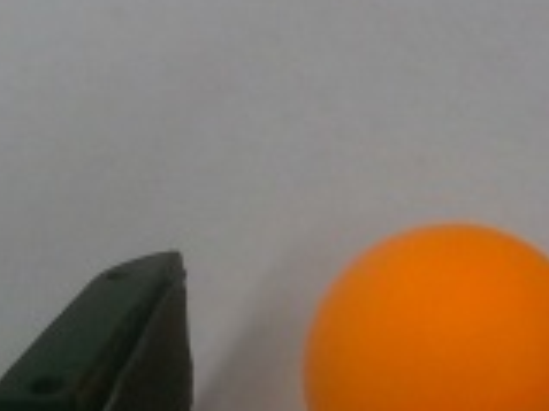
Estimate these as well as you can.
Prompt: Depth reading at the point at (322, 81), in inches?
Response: About 6.5 inches.

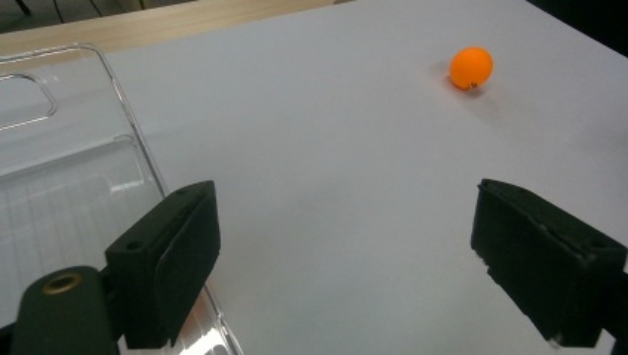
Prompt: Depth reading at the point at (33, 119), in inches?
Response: About 9.6 inches.

